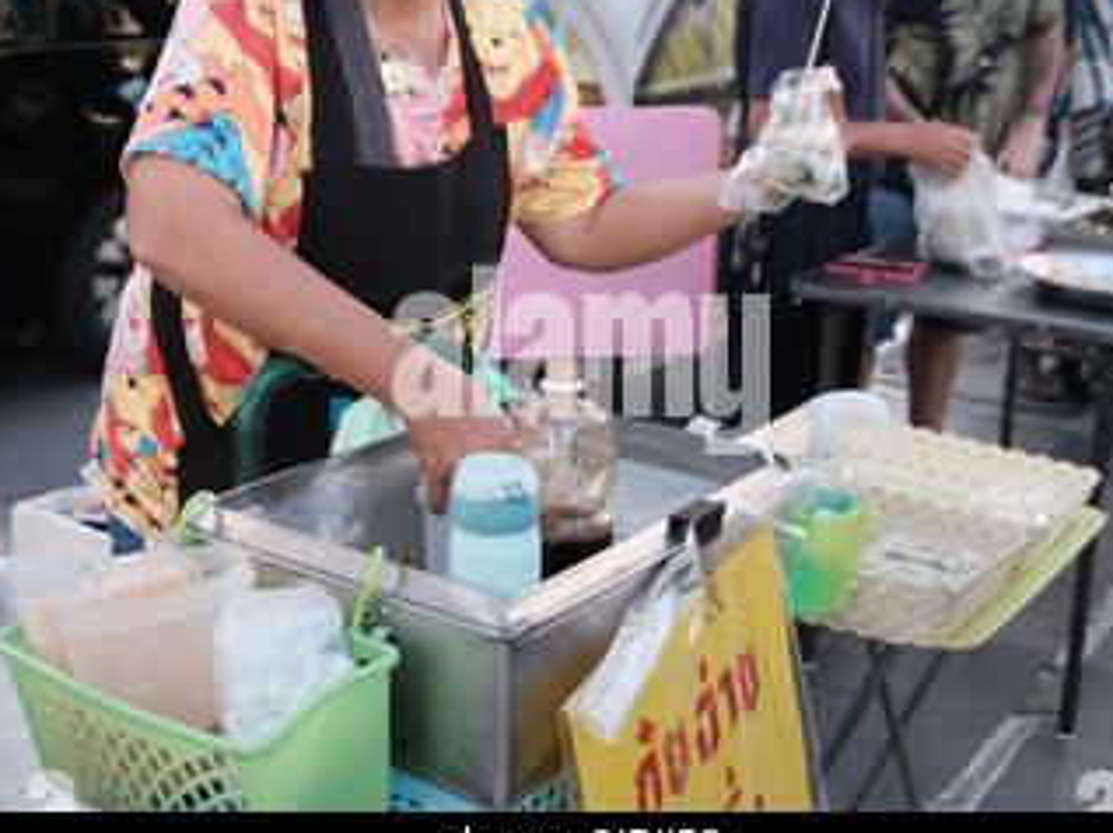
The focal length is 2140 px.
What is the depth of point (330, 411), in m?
2.375
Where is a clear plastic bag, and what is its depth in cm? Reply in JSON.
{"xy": [638, 645], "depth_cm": 187.4}
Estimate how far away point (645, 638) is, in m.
1.882
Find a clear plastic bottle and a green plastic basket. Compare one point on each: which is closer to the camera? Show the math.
Clear plastic bottle: pixel (572, 467), depth ≈ 213.6 cm
Green plastic basket: pixel (211, 761), depth ≈ 173.3 cm
Depths: 173.3 < 213.6
Answer: green plastic basket
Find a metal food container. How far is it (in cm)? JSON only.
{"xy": [467, 631], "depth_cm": 183.2}
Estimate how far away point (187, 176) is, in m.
2.138
